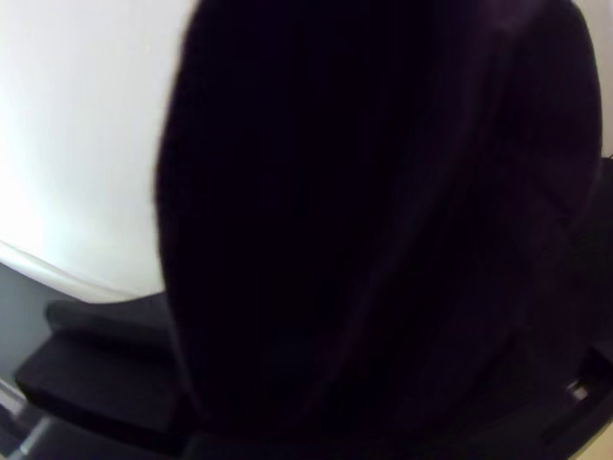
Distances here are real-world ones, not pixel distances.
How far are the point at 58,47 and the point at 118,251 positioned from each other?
0.670 m

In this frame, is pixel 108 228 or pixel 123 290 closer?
pixel 108 228

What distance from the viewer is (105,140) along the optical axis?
0.398 m

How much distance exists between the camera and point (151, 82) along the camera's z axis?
12.33 inches

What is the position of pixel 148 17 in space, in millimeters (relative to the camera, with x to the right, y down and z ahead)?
(-185, -245, 238)

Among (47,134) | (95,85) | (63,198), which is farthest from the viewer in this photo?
(63,198)

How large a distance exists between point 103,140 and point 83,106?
0.257 ft

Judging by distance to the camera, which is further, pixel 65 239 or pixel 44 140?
pixel 65 239

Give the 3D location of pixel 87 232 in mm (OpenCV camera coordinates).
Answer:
(-626, 26, 670)

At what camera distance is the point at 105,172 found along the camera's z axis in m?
0.471

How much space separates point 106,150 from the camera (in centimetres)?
41.9

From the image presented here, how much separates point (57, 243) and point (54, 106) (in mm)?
679

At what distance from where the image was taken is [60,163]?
434mm

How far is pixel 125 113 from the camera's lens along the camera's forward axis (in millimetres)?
354

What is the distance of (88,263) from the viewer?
87.4 cm

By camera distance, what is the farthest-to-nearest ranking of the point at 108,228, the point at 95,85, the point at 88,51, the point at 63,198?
the point at 108,228 > the point at 63,198 > the point at 95,85 > the point at 88,51

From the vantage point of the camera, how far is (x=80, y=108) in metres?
0.329

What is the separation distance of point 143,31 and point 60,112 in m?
0.232

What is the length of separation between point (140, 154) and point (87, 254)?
63.9 cm

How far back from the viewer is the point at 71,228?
0.659 metres

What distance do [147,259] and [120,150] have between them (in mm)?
481

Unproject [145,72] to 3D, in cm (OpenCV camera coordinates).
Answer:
(-21.2, -20.2, 30.0)

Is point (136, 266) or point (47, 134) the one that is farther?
point (136, 266)
